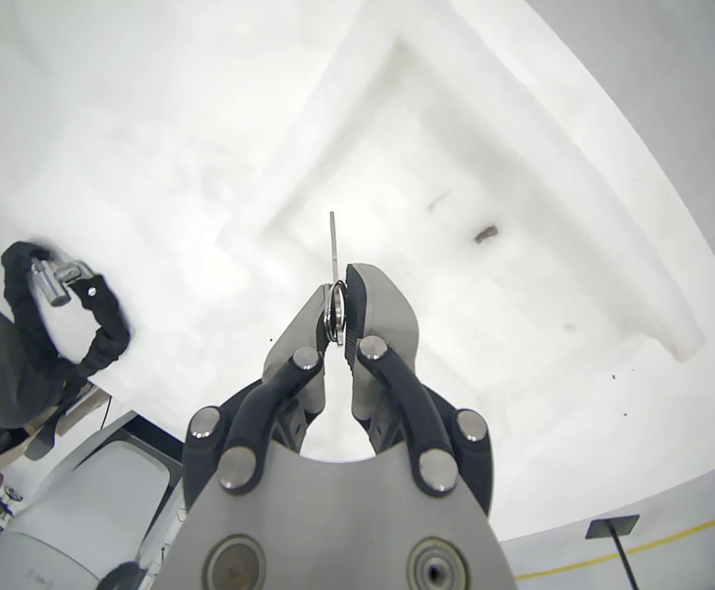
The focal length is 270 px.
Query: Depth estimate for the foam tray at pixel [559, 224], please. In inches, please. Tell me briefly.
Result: The foam tray at pixel [559, 224] has a depth from the camera of 6.0 in.
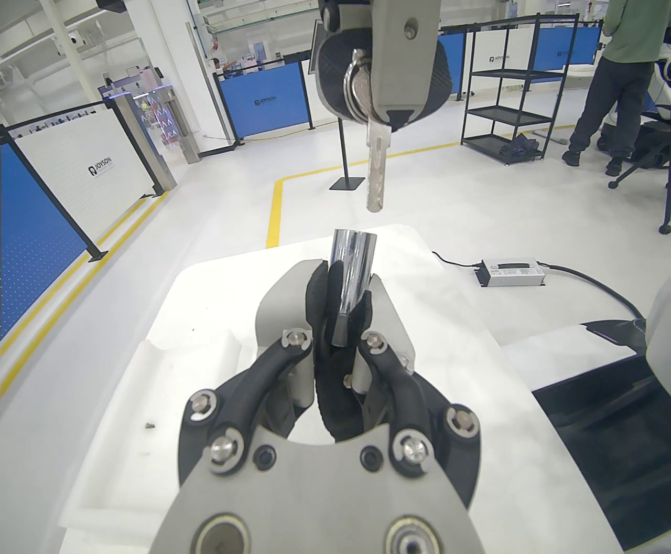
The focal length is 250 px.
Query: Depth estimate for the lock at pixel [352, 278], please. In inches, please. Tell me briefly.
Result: The lock at pixel [352, 278] has a depth from the camera of 4.6 in.
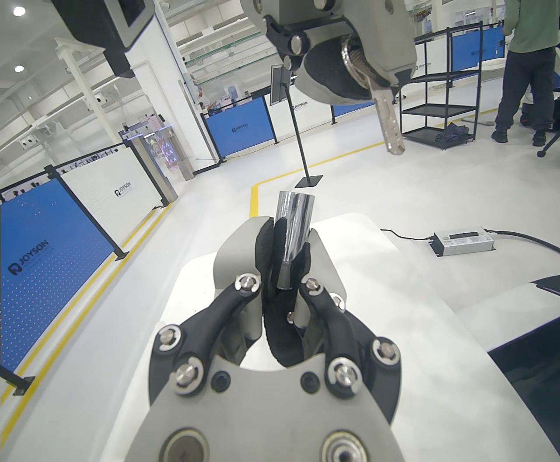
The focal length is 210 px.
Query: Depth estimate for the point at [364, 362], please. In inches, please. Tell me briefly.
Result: The point at [364, 362] has a depth from the camera of 2.7 in.
